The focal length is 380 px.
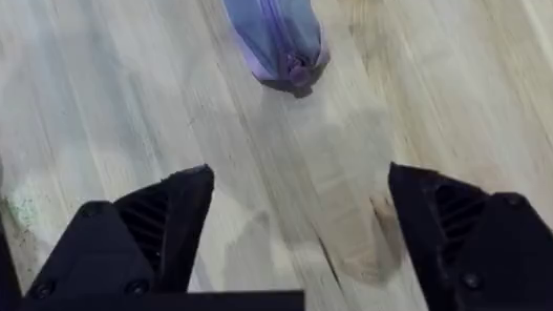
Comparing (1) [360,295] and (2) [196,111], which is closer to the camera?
(1) [360,295]

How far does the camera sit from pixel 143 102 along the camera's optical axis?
0.388 meters

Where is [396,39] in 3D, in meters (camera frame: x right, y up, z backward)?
(0.123, 0.120, -0.386)

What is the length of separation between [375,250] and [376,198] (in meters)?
0.050

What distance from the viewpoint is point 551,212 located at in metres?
0.362

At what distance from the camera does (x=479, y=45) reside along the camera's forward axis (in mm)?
383

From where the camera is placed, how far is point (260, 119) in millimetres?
382

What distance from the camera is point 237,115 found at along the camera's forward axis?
383 mm

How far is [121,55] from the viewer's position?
394mm

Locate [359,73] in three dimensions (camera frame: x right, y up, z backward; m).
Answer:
(0.084, 0.084, -0.383)

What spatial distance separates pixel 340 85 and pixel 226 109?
117 millimetres

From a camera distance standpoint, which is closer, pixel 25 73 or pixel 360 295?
pixel 360 295

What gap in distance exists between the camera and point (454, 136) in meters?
0.373

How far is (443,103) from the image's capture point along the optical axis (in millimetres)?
377

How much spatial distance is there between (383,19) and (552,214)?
257mm

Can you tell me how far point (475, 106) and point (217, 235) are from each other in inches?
11.26

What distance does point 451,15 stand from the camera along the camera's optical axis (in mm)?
387

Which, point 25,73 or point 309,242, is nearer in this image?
point 309,242

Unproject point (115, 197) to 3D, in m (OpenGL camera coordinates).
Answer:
(-0.153, -0.040, -0.379)

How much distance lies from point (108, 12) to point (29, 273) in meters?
0.265

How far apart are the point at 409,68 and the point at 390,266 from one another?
19.7cm
